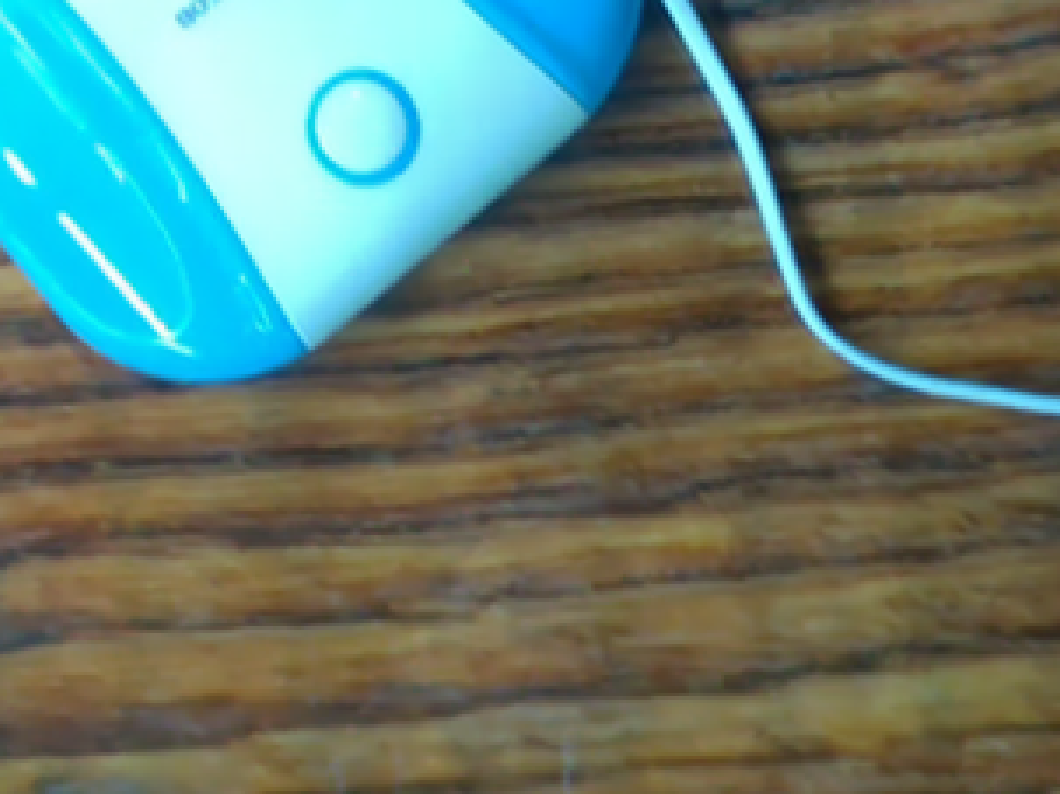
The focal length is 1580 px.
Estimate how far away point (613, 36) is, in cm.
37.9
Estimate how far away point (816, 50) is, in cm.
39.4
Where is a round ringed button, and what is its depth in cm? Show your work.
Location: (362, 124)
Edges: (322, 86), (406, 170)
Span in pixels = √((406 - 322)² + (170 - 86)²) = 119 px
True span ≈ 2.7 cm
Depth = focal length × true span / span in pixels = 1580 × 2.7 / 119 = 35.8 cm
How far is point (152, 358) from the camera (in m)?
0.384
